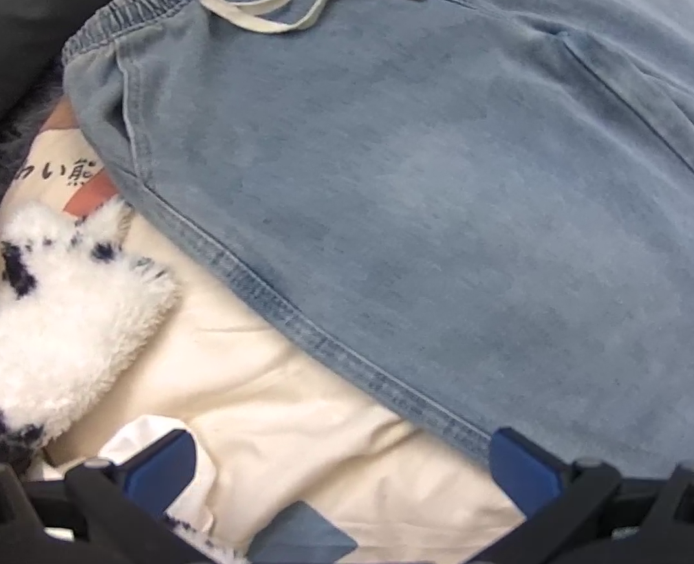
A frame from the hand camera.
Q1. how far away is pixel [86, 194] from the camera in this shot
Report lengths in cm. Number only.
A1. 28.6

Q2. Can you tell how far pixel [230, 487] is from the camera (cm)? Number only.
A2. 23.5

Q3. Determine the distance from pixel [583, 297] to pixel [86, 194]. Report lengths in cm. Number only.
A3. 31.8

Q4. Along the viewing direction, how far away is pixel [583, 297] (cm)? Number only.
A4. 24.6

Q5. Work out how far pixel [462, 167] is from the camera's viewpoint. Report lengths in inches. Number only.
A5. 10.6

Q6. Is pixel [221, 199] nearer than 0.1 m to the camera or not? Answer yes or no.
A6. no

